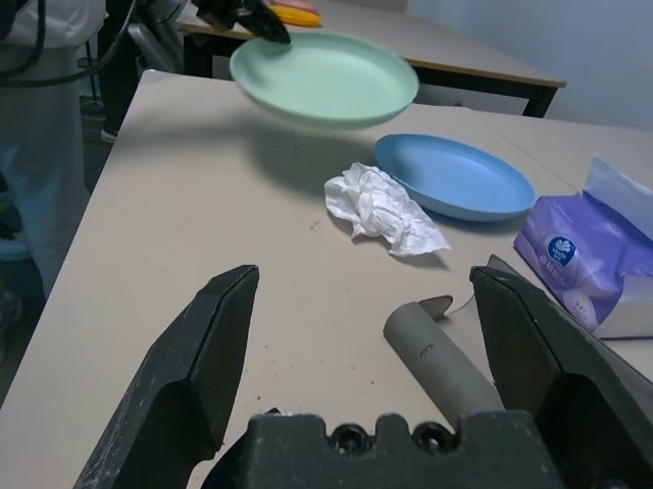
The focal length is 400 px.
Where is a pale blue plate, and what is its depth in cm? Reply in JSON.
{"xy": [454, 178], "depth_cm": 48.2}
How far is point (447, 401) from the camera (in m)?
0.220
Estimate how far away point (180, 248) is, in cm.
29.2
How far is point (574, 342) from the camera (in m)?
0.082
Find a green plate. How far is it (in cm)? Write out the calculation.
Location: (328, 80)
Edge pixels: (230, 68), (416, 91)
Span in the image = sqrt((416 - 230)^2 + (91 - 68)^2) = 187 px
True span ≈ 18.3 cm
Distance from the camera = focal length * true span / span in the image = 400 * 18.3 / 187 = 39.1 cm
